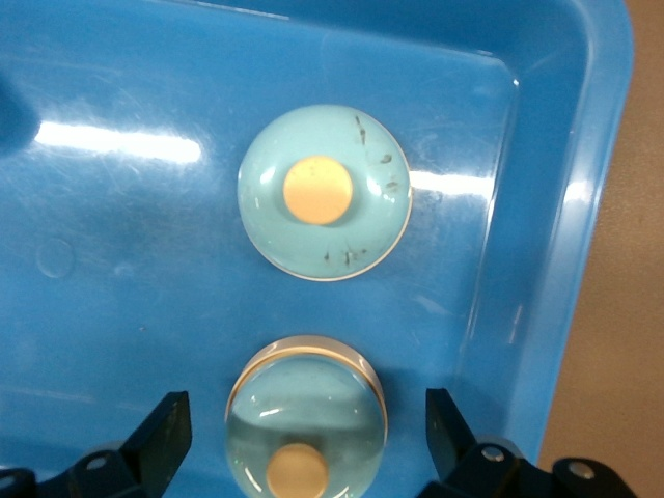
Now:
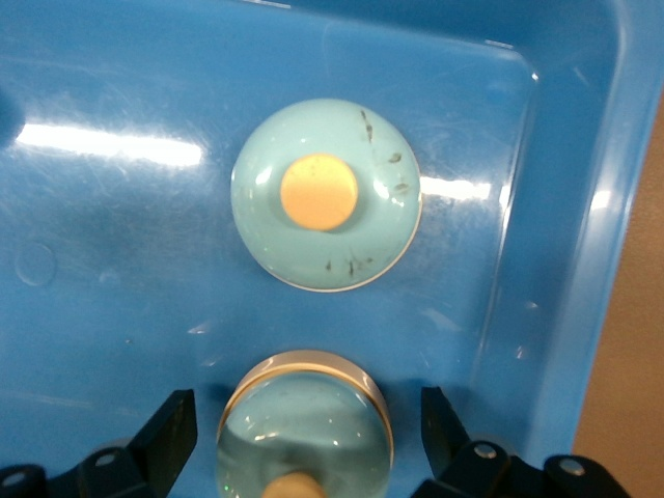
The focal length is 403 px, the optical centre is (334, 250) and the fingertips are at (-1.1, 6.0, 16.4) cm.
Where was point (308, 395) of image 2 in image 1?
[309, 375]
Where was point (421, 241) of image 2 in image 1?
[412, 234]
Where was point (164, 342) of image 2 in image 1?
[175, 329]
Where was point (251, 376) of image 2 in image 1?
[257, 359]
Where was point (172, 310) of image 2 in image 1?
[183, 299]
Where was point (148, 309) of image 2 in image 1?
[161, 299]
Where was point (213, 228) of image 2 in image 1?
[220, 223]
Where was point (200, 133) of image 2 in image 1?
[208, 135]
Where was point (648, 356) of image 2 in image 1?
[621, 338]
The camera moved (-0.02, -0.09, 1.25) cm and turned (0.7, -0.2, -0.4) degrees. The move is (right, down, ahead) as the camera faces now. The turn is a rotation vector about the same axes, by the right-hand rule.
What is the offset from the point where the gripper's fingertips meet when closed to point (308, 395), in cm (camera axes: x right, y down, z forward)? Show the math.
In image 1: (309, 375)
Lens distortion: small
Without the rotation = (309, 375) rotated by (-0.7, 0.2, 0.4) degrees = (309, 380)
Parallax in y = 380 - 395 = -15 px
Pixels from centre = 380 - 250 = 130 px
Depth = (focal length · move down - pixels from centre · move ahead) / parallax = (403 · (-0.09) - 130 · 1.25) / (-15) = (-36.27 - 162.5) / (-15) = -198.77 / (-15) = 13.3 cm
Right of the camera = (x - centre x) · depth / focal length = (308 - 334) · 13.3 / 403 = -0.9 cm
Down from the camera = (y - centre y) · depth / focal length = (395 - 250) · 13.3 / 403 = 4.8 cm
Offset = (right, down, depth) - fingertips = (-0.9, 4.8, 13.3) - (-1.1, 6.0, 16.4) = (0.2, -1.2, -3.1) cm
Would the fingertips close on that exact spot? maybe
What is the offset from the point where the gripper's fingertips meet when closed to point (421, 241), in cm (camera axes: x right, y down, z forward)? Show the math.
In image 1: (412, 234)
Lens distortion: small
Without the rotation = (412, 234) rotated by (-0.7, 0.2, 0.4) degrees = (414, 239)
Parallax in x = 414 - 421 = -7 px, too small to triangulate
Depth ≈ 14.7 cm
Right of the camera = (x - centre x) · depth / focal length = (421 - 334) · 14.7 / 403 = 3.2 cm
Down from the camera = (y - centre y) · depth / focal length = (241 - 250) · 14.7 / 403 = -0.3 cm
Offset = (right, down, depth) - fingertips = (3.2, -0.3, 14.7) - (-1.1, 6.0, 16.4) = (4.3, -6.3, -1.7) cm
Would the fingertips close on that exact spot? no
